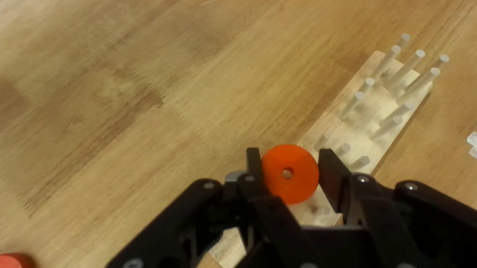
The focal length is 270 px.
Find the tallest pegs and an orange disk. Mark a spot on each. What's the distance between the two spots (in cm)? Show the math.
Tallest pegs: pixel (405, 71), depth ≈ 20.3 cm
Orange disk: pixel (288, 187), depth ≈ 16.6 cm
Difference in the image plane ≈ 12.2 cm
Depth difference = 20.3 - 16.6 = 3.7 cm
Distance = √(difference in the image plane² + depth difference²) = √(12.2² + 3.7²) = 12.7 cm
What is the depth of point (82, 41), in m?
0.263
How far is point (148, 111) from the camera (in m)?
0.234
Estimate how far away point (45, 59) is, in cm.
25.6
